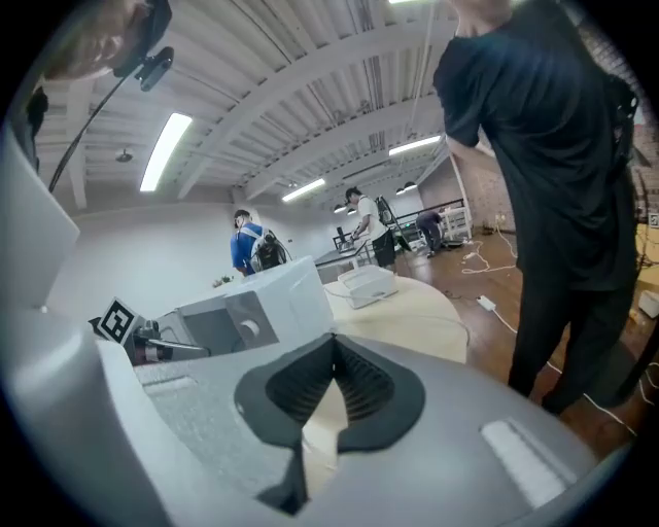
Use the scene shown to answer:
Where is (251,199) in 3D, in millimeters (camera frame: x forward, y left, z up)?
(3106, 1816, 1375)

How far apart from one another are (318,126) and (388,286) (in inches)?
107.40

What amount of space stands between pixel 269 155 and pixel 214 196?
1272 mm

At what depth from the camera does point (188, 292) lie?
1.77 meters

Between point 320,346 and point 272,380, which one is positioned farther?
point 320,346

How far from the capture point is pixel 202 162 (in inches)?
56.81

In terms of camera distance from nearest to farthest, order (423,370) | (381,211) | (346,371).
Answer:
1. (423,370)
2. (346,371)
3. (381,211)

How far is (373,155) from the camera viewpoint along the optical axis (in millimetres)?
3491

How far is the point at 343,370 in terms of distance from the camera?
0.09 m

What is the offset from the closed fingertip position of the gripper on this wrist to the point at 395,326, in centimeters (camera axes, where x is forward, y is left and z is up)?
(27.7, -17.4, -12.4)

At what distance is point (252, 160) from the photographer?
2272 millimetres

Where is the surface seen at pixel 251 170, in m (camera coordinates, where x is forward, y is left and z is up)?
(2.547, 1.567, 1.741)

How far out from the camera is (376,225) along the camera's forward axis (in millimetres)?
1840

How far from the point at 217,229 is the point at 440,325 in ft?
10.51

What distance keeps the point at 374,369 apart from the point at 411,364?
1.8cm

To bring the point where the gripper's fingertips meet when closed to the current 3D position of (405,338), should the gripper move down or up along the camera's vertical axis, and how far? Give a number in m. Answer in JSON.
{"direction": "down", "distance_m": 0.132}

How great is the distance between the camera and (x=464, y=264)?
201.8 centimetres

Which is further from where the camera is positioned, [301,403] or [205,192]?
[205,192]

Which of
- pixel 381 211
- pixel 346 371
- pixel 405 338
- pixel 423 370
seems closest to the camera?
pixel 423 370

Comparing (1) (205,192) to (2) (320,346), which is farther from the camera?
(1) (205,192)

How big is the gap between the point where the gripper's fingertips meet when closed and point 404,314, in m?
0.40

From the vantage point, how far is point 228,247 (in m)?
2.53

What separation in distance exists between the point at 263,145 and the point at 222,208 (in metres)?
1.40

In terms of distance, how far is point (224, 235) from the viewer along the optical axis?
2.51m

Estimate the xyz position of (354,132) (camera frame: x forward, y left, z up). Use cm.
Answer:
(211.2, -34.7, 210.5)

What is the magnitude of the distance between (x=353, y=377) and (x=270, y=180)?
11.026 feet

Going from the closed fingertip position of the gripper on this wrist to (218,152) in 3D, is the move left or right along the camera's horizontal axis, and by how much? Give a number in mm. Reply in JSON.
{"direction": "left", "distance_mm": 1417}
